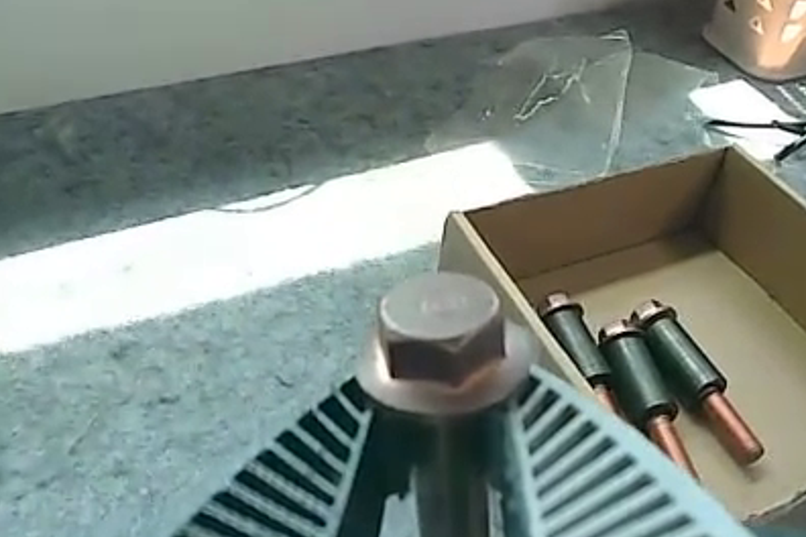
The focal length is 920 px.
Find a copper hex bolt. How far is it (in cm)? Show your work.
Position in the image: (697, 381)
Edge pixels: (649, 301), (747, 465)
Size in pixels = √((747 - 649)² + (465 - 301)²) = 191 px
Physical size ≈ 7.5 cm
Distance from the camera = focal length × physical size / size in pixels = 920 × 7.5 / 191 = 36.1 cm
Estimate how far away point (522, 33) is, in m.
0.59
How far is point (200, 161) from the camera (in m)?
0.45
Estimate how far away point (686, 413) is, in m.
0.36
